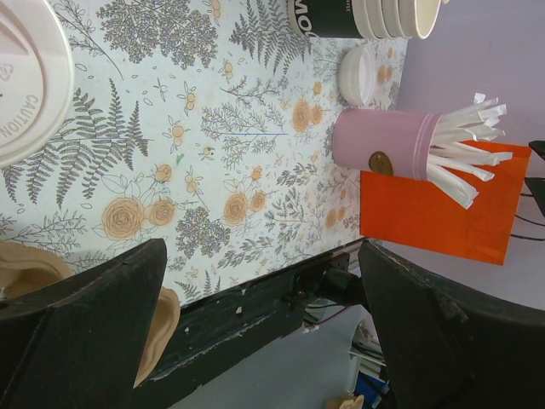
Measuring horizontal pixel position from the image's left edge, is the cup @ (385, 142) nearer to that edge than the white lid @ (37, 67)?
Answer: no
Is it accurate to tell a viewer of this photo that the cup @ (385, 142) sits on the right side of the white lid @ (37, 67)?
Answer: yes
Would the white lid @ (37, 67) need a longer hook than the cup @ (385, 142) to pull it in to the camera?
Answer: no
